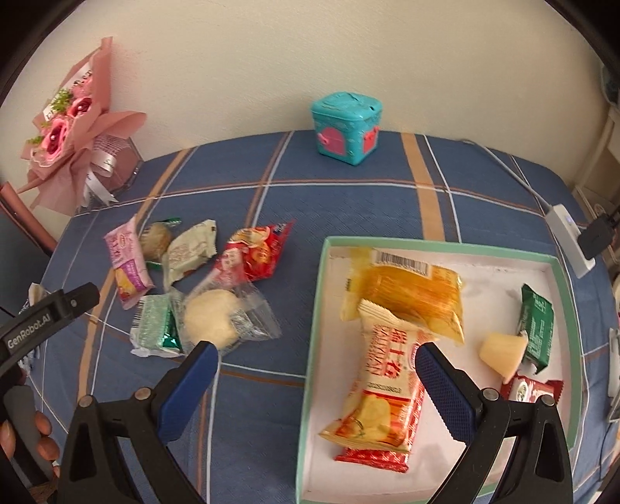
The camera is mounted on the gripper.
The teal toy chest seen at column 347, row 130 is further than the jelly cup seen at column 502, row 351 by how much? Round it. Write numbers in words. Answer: eleven centimetres
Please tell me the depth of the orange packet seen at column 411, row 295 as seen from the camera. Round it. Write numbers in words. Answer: sixteen centimetres
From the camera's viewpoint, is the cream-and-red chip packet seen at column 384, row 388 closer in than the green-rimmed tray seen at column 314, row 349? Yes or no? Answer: yes
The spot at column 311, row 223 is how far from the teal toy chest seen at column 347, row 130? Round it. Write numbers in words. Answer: thirteen centimetres
